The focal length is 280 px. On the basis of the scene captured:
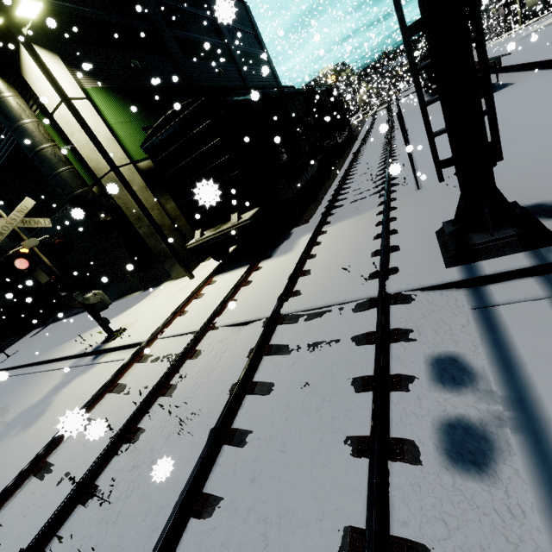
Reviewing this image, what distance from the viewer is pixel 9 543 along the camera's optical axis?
4.07 m

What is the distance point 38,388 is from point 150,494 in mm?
9357

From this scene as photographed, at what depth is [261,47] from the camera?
26656 millimetres

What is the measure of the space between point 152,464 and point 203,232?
7690 mm

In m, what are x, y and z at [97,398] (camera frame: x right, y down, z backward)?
(-4.07, 2.78, -6.28)

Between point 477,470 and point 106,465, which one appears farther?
point 106,465

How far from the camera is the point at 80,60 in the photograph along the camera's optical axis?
1052 centimetres

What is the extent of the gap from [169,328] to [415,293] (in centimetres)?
641

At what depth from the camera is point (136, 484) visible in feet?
12.8

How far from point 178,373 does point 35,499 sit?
2.83 metres

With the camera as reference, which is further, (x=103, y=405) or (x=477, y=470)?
(x=103, y=405)

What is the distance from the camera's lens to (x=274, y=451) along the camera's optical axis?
3.21 metres

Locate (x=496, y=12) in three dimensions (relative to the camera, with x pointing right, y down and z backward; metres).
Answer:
(51.03, -61.01, -63.91)

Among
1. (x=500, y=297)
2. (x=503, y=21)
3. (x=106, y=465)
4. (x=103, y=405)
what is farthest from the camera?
(x=503, y=21)

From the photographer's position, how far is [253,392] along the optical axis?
4113 millimetres

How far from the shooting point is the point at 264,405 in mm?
3867

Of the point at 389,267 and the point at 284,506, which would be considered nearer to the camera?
the point at 284,506

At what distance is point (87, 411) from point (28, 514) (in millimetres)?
1862

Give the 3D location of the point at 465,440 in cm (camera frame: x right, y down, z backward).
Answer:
(171, 148, -249)

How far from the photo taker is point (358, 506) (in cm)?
238

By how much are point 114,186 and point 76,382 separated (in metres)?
9.06

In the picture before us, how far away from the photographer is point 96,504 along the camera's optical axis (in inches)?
153

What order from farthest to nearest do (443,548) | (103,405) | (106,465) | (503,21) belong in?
1. (503,21)
2. (103,405)
3. (106,465)
4. (443,548)
